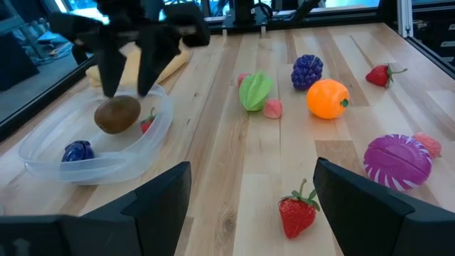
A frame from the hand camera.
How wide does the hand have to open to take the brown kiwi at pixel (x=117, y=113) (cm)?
6.3 centimeters
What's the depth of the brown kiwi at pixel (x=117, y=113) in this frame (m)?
0.317 meters
